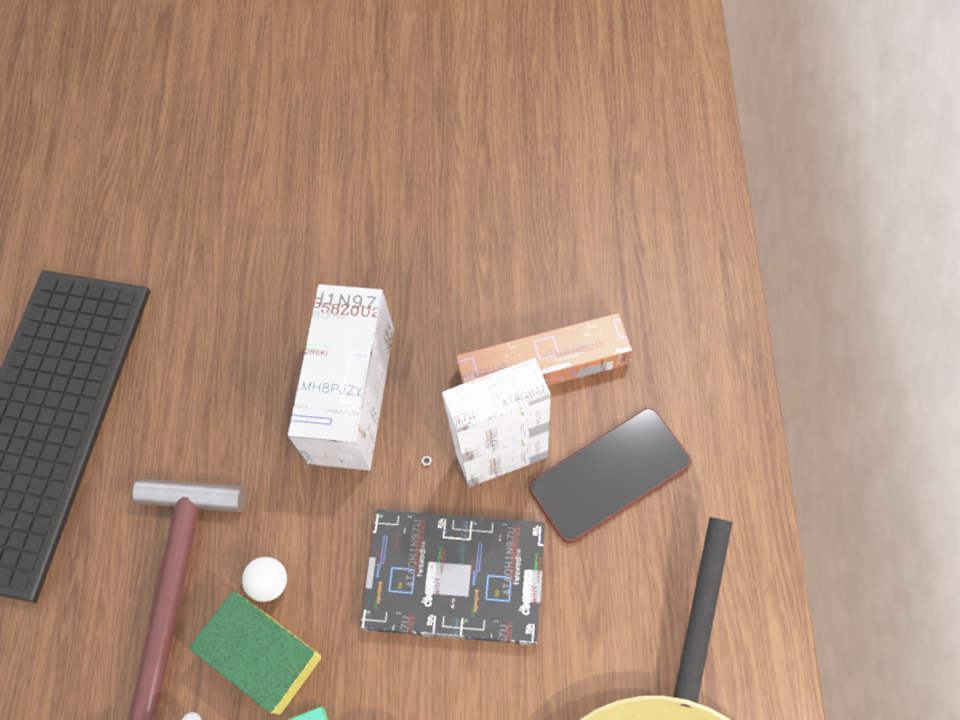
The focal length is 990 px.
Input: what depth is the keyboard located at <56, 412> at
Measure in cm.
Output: around 106.5 cm
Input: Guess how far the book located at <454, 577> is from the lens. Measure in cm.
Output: around 97.2 cm
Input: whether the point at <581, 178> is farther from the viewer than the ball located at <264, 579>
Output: yep
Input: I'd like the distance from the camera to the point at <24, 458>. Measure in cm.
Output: around 104.3 cm
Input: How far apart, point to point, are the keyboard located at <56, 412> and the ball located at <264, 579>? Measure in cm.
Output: around 31.2 cm
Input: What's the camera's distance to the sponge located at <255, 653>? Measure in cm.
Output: around 93.1 cm
